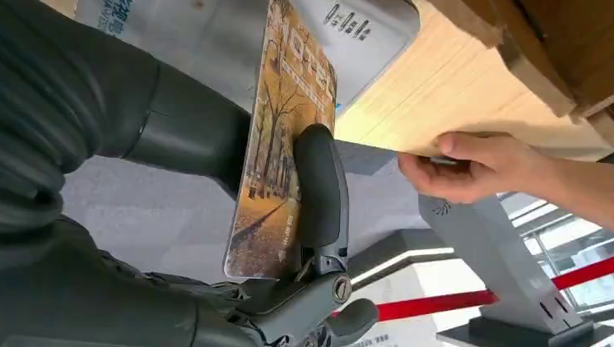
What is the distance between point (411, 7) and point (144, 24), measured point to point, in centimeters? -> Approximately 10.3 cm.
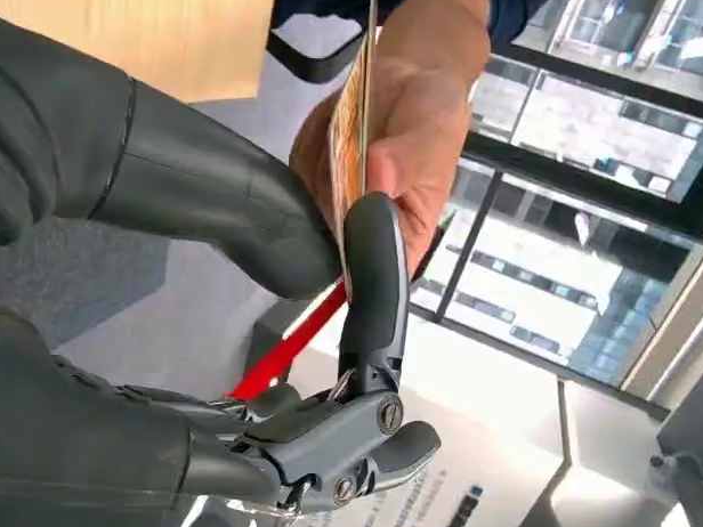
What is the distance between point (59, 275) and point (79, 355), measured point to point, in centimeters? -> Approximately 37.4 cm.
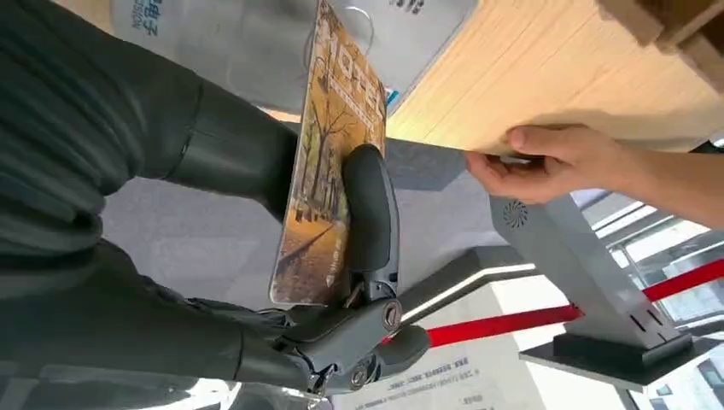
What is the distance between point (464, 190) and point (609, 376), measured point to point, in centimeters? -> Approximately 124.3 cm.
